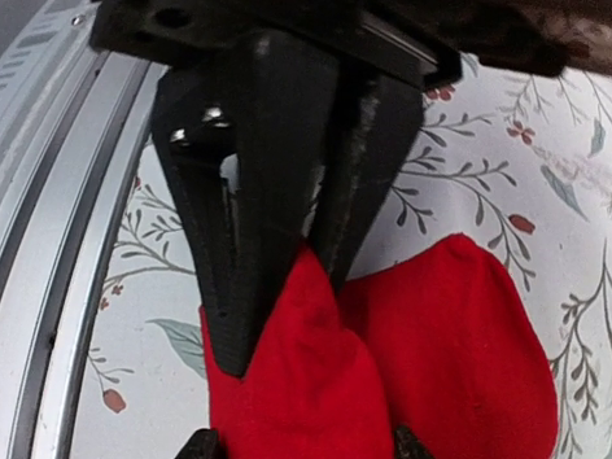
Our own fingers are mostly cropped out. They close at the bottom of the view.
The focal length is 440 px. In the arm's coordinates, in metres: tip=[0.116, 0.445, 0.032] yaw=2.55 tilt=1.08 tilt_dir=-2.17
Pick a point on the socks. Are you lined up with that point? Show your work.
Socks: at (462, 353)
Spot straight below the gripper: (301, 446)
Offset right in the image ≈ 0.044 m
Offset up in the image ≈ 0.022 m
Image right, in the arm's axes = (cos(yaw), sin(yaw)) = (cos(2.55), sin(2.55)) = (-0.830, 0.558)
Image up, in the arm's axes = (-sin(yaw), cos(yaw)) = (-0.558, -0.830)
Move = offset right × image right + offset up × image up = 0.044 × (-0.830, 0.558) + 0.022 × (-0.558, -0.830) = (-0.049, 0.006) m
Goal = tip + move = (0.116, 0.445) + (-0.049, 0.006) = (0.067, 0.451) m
Length of the move = √((-0.049)² + 0.006²) = 0.049 m
Lined up (within 0.02 m)? 0.049 ≥ 0.02, so no
